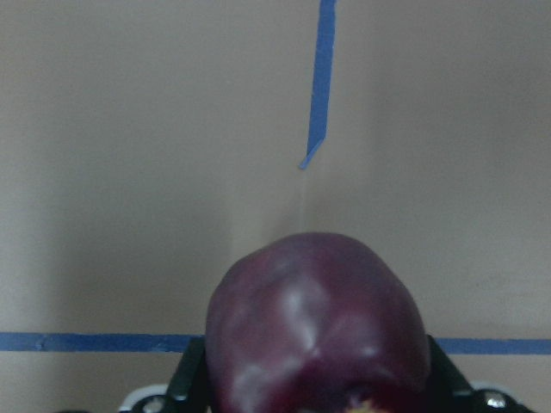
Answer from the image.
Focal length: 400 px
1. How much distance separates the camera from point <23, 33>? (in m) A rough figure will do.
0.20 m
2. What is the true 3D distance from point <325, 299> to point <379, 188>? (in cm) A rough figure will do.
11 cm
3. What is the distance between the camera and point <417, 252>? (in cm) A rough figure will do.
23 cm
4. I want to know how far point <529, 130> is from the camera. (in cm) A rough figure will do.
24 cm
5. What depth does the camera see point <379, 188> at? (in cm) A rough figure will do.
23 cm
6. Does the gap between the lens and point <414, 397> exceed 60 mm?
Yes
